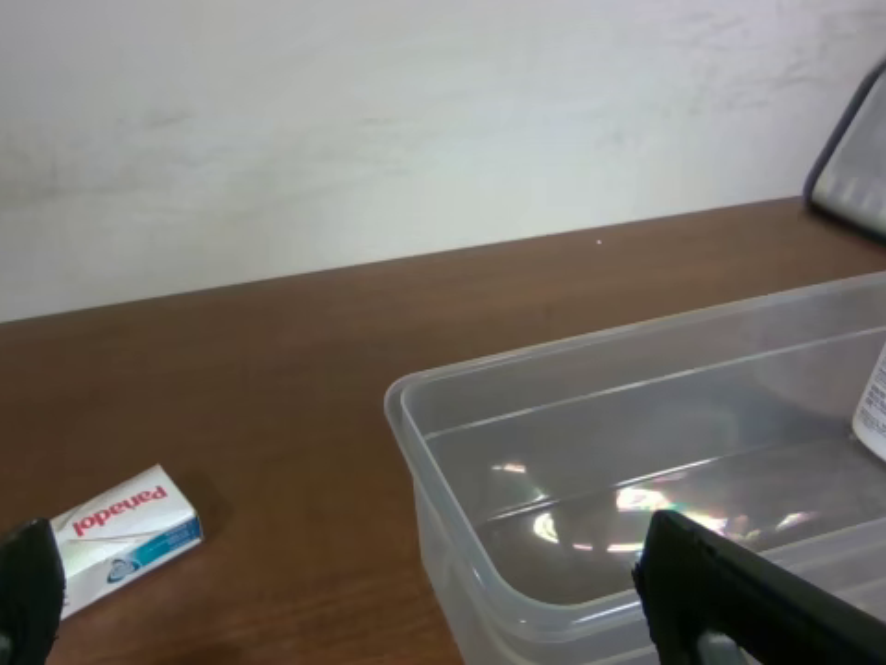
(1) Quick check: fingertips to the container near <680, 412>, along the approach axis, how far, in cm? Just the number.
Solution: 19.2
(2) does the tool need to go right to center on the container near <680, 412>
(yes/no)
Solution: yes
